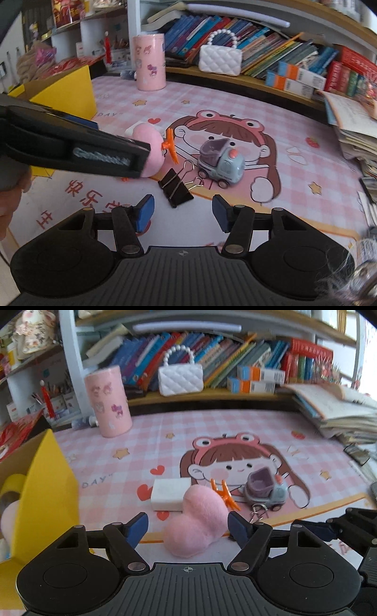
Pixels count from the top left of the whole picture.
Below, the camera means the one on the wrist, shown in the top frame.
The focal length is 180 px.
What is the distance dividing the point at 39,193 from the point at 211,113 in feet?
1.157

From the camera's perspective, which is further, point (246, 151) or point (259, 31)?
point (259, 31)

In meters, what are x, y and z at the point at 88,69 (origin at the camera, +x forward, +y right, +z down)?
(0.299, -0.200, -0.184)

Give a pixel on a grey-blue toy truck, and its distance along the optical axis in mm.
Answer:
[220,158], 201 mm

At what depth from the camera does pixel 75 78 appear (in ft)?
0.855

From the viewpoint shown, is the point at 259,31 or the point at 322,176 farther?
the point at 259,31

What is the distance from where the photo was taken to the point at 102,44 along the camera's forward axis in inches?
28.05

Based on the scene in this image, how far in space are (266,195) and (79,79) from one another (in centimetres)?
37.4

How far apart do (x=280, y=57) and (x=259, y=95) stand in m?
0.141

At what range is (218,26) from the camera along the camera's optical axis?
16.80 inches

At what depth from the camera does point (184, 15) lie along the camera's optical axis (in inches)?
17.83

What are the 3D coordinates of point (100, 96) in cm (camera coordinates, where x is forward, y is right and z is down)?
(45.1, -23.8, -17.5)

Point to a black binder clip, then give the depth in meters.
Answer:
[175, 185], 0.201 meters

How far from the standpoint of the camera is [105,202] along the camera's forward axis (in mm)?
193

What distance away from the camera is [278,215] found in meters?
0.079

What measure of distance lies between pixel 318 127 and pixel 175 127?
0.360 m

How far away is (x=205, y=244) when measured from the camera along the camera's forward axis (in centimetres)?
15.9

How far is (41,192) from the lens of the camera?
19.3 centimetres

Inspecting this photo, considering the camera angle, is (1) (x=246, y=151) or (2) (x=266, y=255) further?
(1) (x=246, y=151)
